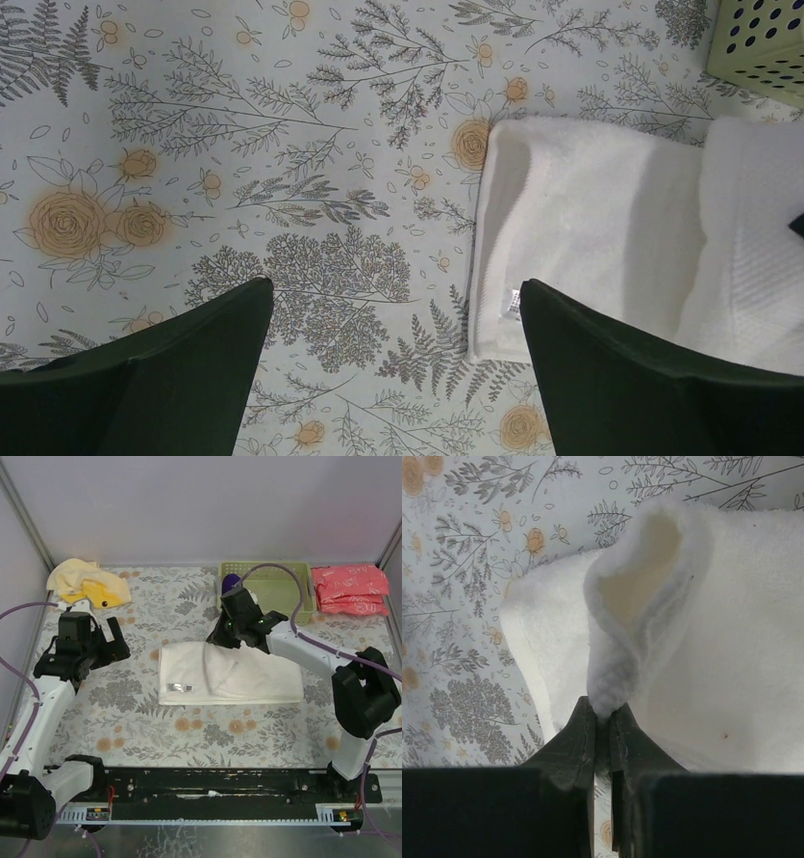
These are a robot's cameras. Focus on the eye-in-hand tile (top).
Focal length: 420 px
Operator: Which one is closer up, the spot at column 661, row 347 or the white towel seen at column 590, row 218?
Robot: The spot at column 661, row 347.
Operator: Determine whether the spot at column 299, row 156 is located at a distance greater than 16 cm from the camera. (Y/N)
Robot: Y.
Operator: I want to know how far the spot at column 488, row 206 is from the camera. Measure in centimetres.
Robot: 32.0 cm.
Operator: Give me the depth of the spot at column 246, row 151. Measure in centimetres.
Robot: 27.8 cm.
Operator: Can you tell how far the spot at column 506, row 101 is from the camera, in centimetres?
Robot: 32.2 cm.
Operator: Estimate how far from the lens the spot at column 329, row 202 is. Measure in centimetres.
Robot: 29.3 cm.
